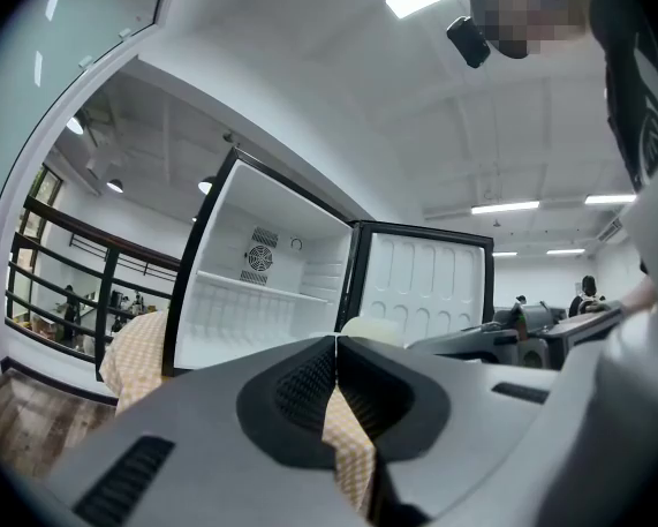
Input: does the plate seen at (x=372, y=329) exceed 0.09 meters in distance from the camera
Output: Yes.
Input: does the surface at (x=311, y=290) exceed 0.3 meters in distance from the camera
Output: Yes.
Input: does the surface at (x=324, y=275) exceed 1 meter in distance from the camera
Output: No.
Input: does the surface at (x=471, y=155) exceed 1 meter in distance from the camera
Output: Yes.
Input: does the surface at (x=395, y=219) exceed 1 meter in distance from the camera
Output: Yes.
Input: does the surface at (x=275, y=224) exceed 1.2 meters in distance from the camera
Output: No.
